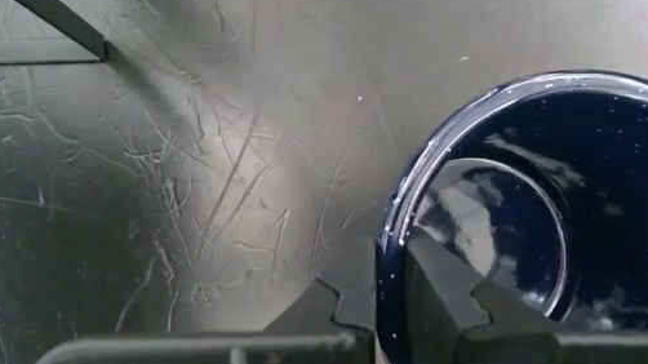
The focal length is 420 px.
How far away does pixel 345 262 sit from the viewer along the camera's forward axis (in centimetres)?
8.2

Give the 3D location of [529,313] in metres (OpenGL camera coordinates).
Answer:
(0.031, -0.020, -0.062)

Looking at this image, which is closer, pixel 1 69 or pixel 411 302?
pixel 411 302

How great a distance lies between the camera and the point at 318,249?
0.556ft

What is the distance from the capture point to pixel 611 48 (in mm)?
169

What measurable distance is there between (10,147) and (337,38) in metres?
0.140

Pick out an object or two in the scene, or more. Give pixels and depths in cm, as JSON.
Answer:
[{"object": "mug", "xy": [604, 198], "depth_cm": 12.0}]

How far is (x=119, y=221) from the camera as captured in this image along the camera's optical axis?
17.3 centimetres

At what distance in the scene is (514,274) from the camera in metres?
0.140

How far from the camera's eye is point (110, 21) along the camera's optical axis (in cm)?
17.6

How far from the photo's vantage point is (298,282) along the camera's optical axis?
16.9 centimetres

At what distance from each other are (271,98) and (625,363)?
0.155 metres

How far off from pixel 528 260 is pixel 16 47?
21.6cm

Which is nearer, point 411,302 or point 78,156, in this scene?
point 411,302

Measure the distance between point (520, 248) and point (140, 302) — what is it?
0.481 feet

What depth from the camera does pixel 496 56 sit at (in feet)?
0.560

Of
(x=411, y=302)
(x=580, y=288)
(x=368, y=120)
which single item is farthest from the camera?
(x=368, y=120)

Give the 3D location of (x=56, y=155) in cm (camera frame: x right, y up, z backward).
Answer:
(-10.8, 1.1, -17.4)
